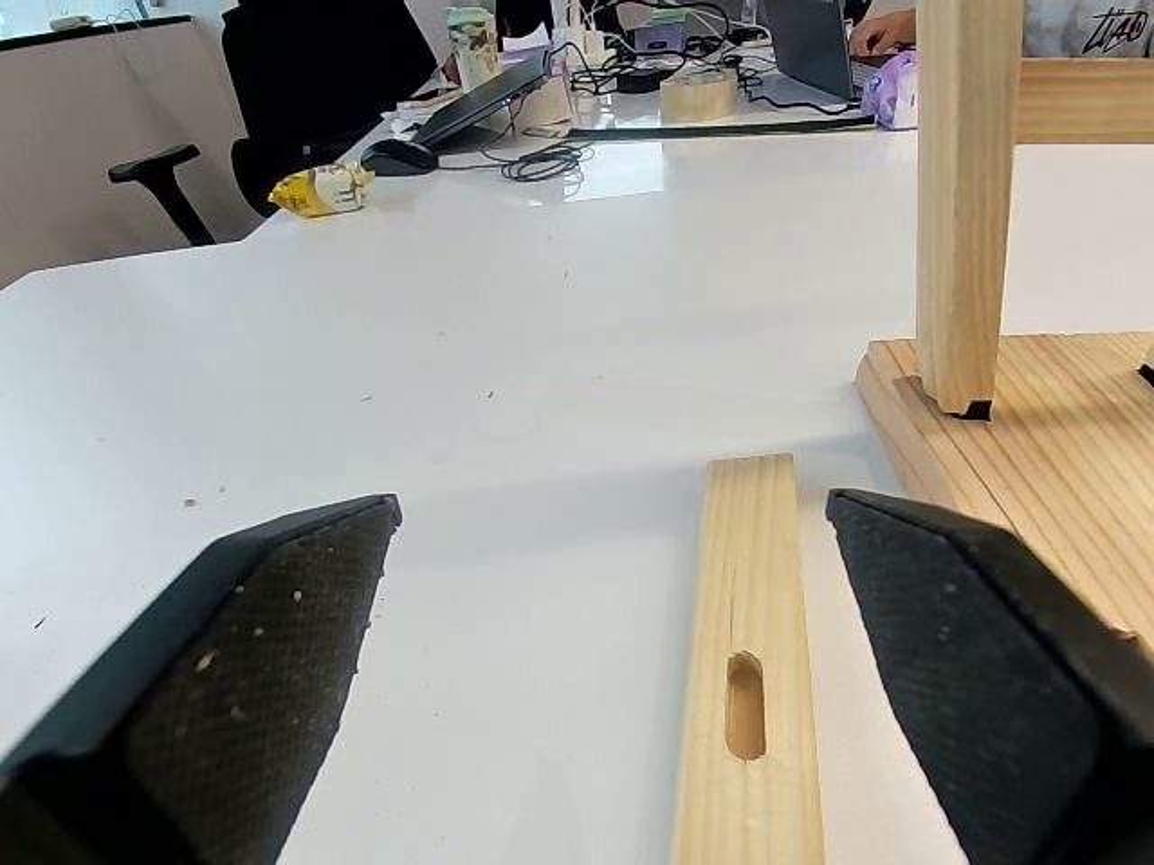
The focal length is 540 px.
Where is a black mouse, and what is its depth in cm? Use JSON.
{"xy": [393, 157], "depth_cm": 69.0}
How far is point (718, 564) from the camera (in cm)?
18.5
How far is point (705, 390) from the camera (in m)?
0.295
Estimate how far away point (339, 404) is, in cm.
31.3
